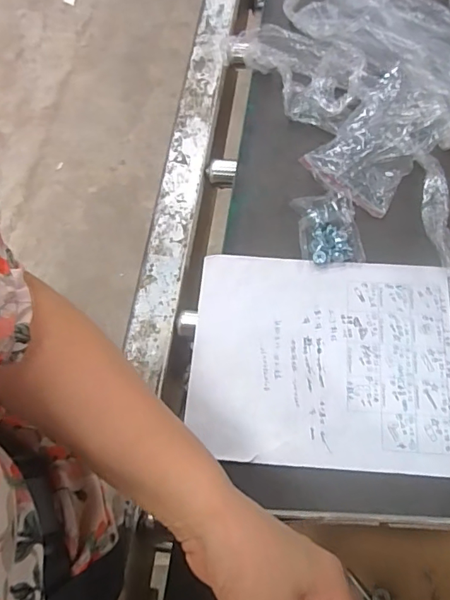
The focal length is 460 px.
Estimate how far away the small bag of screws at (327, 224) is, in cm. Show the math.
Endpoints: (325, 193), (341, 264)
Real span ≈ 8.0 cm
Span in pixels = sqrt((341 - 325)^2 + (264 - 193)^2) = 73 px
Distance from the camera = focal length * real span / span in pixels = 460 * 8.0 / 73 = 50.4 cm
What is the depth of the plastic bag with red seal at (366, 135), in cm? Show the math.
Endpoints: (424, 91), (337, 193)
Real span ≈ 15.4 cm
Span in pixels = sqrt((424 - 337)^2 + (193 - 91)^2) = 134 px
Distance from the camera = focal length * real span / span in pixels = 460 * 15.4 / 134 = 52.9 cm
